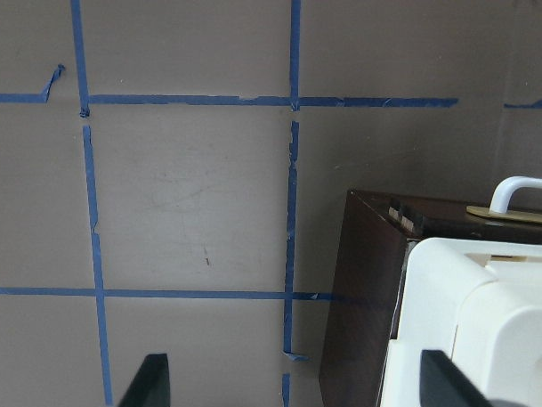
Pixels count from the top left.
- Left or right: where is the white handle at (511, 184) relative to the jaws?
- right
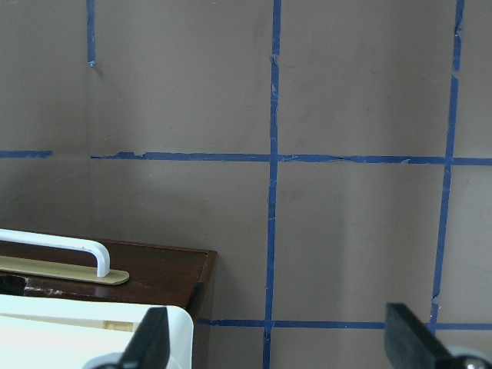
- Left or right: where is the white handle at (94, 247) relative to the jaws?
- left
